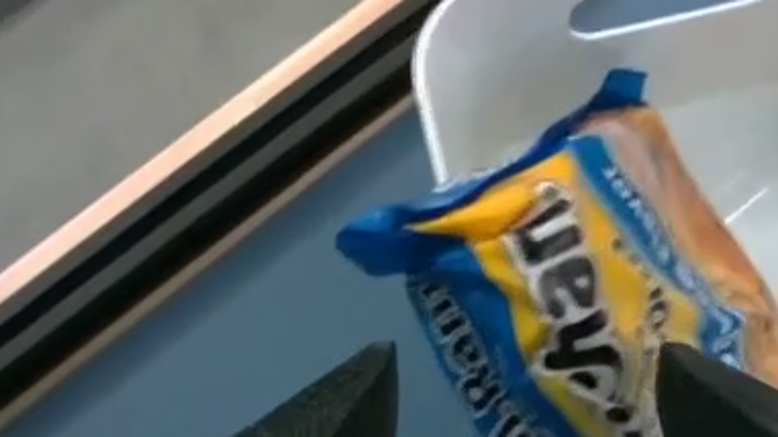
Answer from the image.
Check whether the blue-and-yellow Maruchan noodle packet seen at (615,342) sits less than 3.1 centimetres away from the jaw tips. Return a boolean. true
